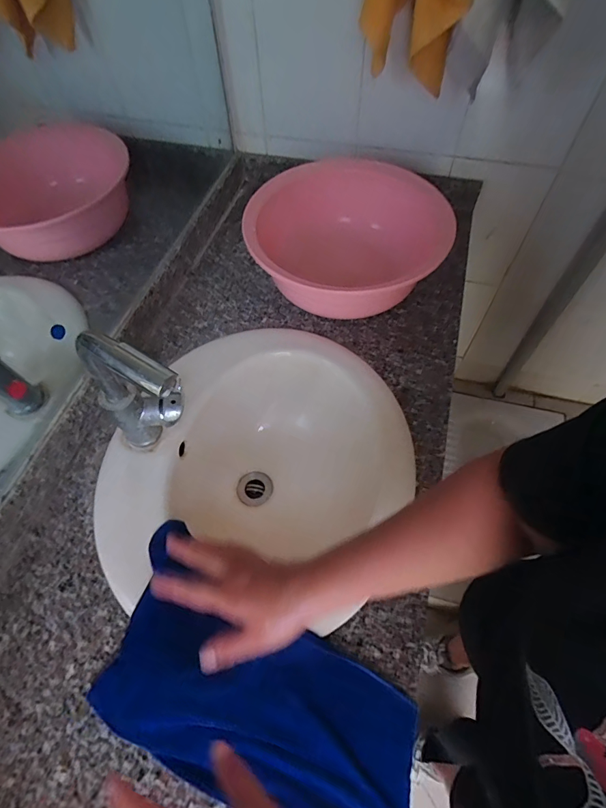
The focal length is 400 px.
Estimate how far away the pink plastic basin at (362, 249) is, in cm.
73.6
